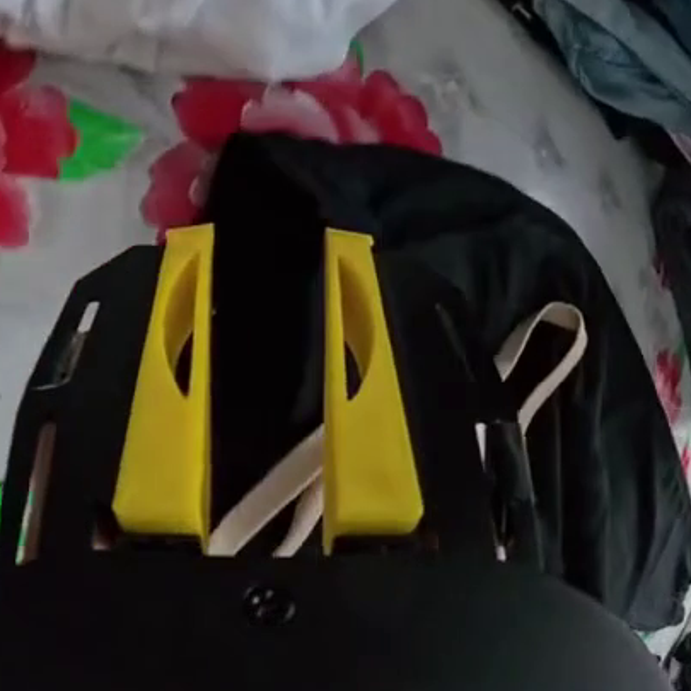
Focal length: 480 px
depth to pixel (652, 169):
60.9 cm
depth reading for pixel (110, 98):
23.2 cm
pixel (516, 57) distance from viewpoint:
41.9 cm
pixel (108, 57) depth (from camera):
21.8 cm
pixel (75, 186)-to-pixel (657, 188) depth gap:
38.7 cm
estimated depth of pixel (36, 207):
21.9 cm
